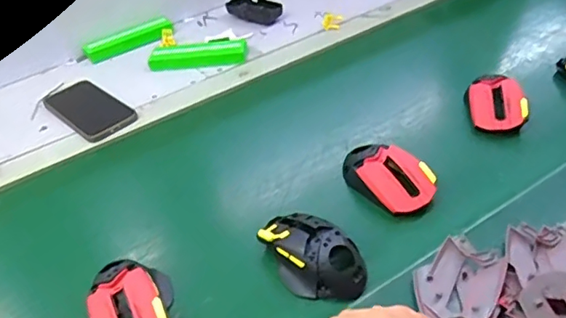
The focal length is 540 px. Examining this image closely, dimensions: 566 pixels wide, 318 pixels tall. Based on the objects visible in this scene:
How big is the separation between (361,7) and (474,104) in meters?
0.349

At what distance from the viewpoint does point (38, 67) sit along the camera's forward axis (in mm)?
896

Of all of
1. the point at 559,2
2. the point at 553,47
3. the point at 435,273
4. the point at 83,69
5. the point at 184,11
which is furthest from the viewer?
the point at 559,2

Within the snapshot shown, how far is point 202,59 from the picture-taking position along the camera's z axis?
823mm

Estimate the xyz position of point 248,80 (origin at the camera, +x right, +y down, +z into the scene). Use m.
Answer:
(-0.049, -0.111, 0.761)

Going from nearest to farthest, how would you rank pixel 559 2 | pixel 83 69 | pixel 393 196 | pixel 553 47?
1. pixel 393 196
2. pixel 553 47
3. pixel 83 69
4. pixel 559 2

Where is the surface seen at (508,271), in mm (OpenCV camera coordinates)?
(199, 100, 474)

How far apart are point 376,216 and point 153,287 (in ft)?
0.790

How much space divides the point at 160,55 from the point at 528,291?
2.040 ft

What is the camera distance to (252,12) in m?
0.934

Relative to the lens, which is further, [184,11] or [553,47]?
[184,11]

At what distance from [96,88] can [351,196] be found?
0.433 m

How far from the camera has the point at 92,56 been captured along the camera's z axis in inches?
35.12

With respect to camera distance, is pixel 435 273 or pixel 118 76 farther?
pixel 118 76

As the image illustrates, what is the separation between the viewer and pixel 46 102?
78.8cm

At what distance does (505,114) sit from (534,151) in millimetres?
55

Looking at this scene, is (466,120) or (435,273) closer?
(435,273)

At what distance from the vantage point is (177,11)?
110.0cm

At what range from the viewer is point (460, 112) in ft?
2.168

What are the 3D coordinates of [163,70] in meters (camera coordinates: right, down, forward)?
(-0.184, -0.137, 0.827)

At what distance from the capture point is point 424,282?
478mm

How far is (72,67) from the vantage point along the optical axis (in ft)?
2.880

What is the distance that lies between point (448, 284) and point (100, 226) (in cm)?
64.2
